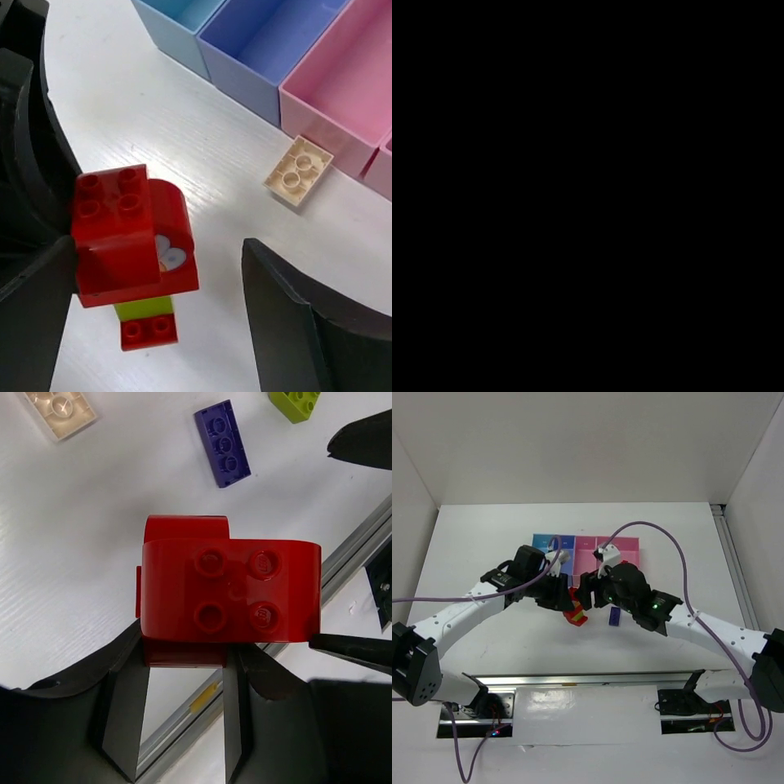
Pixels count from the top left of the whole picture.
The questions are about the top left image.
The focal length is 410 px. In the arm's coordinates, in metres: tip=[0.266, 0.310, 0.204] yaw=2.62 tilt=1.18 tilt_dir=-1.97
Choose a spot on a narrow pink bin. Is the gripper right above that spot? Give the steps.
Narrow pink bin: at (373, 62)
Going straight down, the gripper lands at: (159, 248)
Error right in the picture ≈ 0.121 m
Error up in the picture ≈ 0.175 m
Picture right, in the arm's axes = (cos(yaw), sin(yaw)) = (cos(2.62), sin(2.62)) = (-0.867, 0.498)
Picture up, in the arm's axes = (-sin(yaw), cos(yaw)) = (-0.498, -0.867)
Move = error right * picture right + error up * picture up = 0.121 * (-0.867, 0.498) + 0.175 * (-0.498, -0.867) = (-0.192, -0.091) m
New position = tip + move = (0.266, 0.310) + (-0.192, -0.091) = (0.074, 0.219) m
Distance to move = sqrt((-0.192)^2 + (-0.091)^2) = 0.212 m
Lined up (within 0.02 m)? 0.212 >= 0.02, so no
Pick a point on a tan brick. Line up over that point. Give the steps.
Tan brick: at (299, 171)
Going straight down, the gripper lands at: (159, 248)
Error right in the picture ≈ 0.055 m
Error up in the picture ≈ 0.081 m
Picture right, in the arm's axes = (cos(yaw), sin(yaw)) = (cos(2.62), sin(2.62)) = (-0.867, 0.498)
Picture up, in the arm's axes = (-sin(yaw), cos(yaw)) = (-0.498, -0.867)
Move = error right * picture right + error up * picture up = 0.055 * (-0.867, 0.498) + 0.081 * (-0.498, -0.867) = (-0.088, -0.043) m
New position = tip + move = (0.266, 0.310) + (-0.088, -0.043) = (0.178, 0.267) m
Distance to move = sqrt((-0.088)^2 + (-0.043)^2) = 0.098 m
Lined up already (within 0.02 m)? 0.098 >= 0.02, so no
